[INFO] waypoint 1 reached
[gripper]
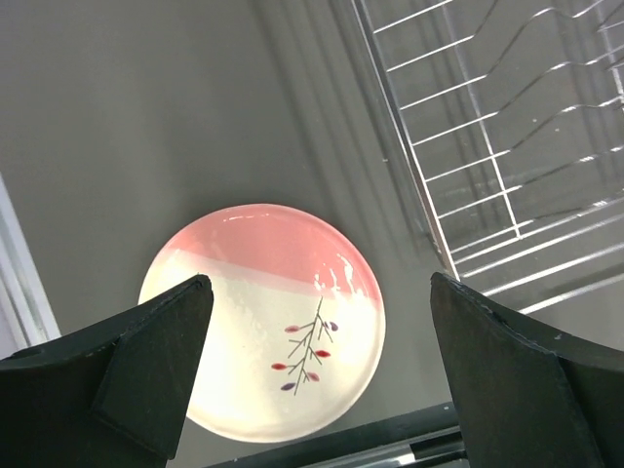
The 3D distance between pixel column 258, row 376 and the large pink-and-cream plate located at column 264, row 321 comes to 5 centimetres.
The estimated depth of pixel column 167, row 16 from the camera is 30 centimetres.
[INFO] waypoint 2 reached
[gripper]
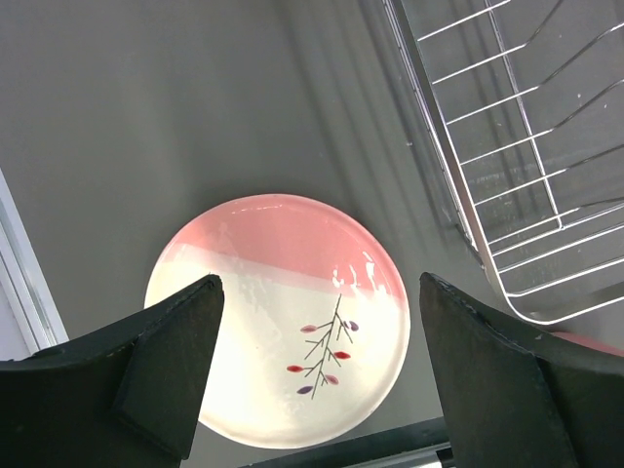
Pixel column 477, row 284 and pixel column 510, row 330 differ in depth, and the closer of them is pixel column 510, row 330.
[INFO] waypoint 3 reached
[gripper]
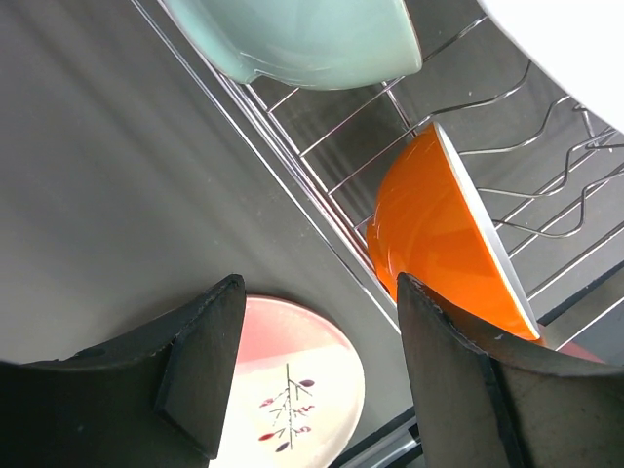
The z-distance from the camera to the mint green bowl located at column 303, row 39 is 11 centimetres.
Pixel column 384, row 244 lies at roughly 17 centimetres from the camera.
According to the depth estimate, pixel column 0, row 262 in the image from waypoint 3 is 22 centimetres from the camera.
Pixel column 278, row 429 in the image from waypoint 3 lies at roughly 31 centimetres from the camera.
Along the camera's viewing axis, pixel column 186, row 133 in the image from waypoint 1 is 31 centimetres out.
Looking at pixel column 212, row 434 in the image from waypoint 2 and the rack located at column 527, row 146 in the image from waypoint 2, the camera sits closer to the rack located at column 527, row 146 in the image from waypoint 2.
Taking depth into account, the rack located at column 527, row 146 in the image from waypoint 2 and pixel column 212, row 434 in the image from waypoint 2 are 35 centimetres apart.
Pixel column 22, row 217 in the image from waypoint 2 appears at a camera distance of 31 centimetres.
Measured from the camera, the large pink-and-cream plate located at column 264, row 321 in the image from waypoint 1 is 33 centimetres away.
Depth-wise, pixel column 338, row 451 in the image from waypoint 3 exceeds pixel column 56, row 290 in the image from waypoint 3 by 10 centimetres.
